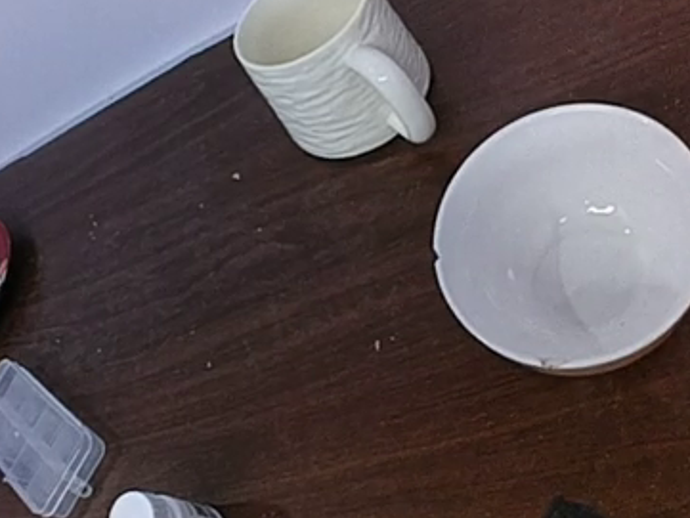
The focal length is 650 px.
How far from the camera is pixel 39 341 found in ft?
1.50

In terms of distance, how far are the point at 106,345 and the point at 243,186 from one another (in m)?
0.14

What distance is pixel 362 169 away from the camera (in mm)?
393

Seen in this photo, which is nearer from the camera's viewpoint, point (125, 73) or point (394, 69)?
point (394, 69)

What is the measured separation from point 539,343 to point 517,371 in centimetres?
4.3

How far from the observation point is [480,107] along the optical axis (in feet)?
1.23

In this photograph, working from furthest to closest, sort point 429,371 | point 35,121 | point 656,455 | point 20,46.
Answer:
point 35,121 > point 20,46 > point 429,371 > point 656,455

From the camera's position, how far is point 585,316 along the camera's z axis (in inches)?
10.97

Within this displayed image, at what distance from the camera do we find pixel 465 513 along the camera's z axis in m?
0.27

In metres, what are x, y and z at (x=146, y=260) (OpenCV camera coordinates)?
(-0.140, 0.002, 0.442)

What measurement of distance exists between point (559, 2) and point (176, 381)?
33.9 centimetres

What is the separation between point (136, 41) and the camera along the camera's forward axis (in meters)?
0.55

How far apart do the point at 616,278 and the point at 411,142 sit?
14.0cm

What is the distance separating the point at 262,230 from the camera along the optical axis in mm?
405

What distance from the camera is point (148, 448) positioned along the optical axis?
36.6 cm

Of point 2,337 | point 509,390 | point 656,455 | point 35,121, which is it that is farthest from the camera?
point 35,121

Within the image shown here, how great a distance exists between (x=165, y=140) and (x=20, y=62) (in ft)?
0.64

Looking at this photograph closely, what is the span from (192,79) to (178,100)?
2.3 centimetres

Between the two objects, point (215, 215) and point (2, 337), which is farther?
point (2, 337)

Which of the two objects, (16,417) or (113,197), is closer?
(16,417)

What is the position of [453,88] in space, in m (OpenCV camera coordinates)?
(0.069, -0.104, 0.389)

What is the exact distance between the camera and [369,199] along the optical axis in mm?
379

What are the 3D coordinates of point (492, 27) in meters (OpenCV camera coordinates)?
(0.099, -0.148, 0.399)
